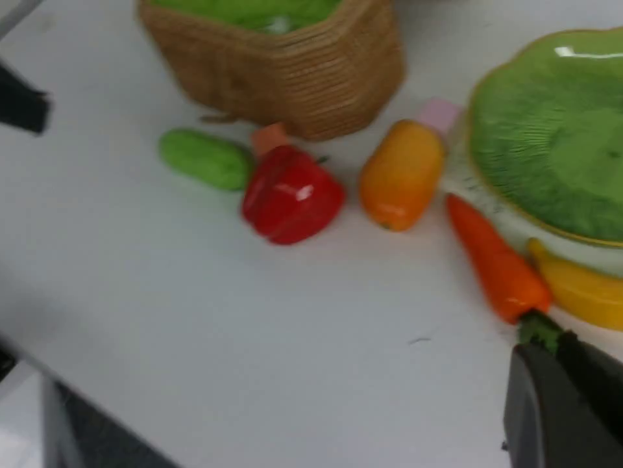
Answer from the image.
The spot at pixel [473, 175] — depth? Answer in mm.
542 millimetres
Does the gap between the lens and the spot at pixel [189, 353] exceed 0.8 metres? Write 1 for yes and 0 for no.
0
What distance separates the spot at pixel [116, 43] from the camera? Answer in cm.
84.9 centimetres
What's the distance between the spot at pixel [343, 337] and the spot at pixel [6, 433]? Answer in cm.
31.2 centimetres
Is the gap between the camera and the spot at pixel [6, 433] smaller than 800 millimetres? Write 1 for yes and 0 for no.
1
